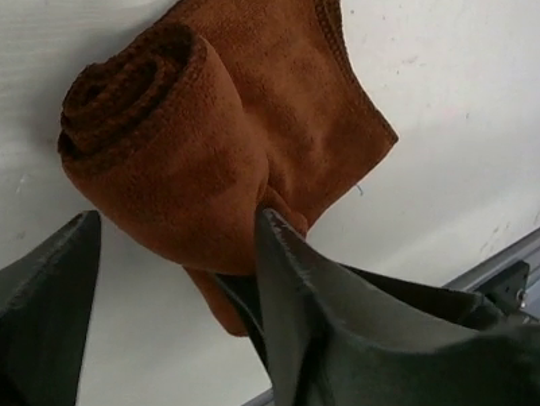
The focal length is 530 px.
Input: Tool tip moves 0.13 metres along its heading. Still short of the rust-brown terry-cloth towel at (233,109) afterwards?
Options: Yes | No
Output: No
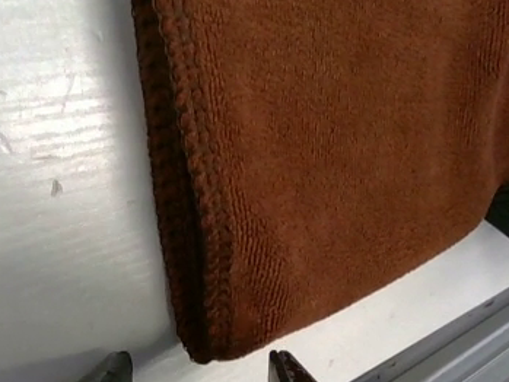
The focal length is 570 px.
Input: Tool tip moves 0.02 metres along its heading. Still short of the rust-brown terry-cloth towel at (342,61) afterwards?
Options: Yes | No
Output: Yes
